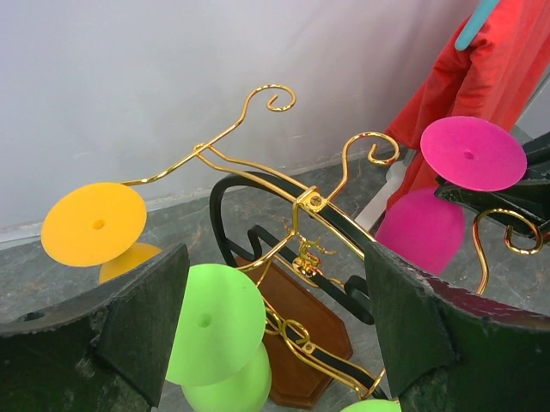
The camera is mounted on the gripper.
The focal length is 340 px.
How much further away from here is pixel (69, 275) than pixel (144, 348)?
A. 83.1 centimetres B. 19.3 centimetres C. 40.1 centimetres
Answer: C.
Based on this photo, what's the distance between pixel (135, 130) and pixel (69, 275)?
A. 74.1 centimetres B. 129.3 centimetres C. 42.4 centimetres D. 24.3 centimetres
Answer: D.
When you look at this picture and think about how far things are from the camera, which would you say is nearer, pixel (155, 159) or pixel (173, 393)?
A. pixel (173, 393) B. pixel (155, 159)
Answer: A.
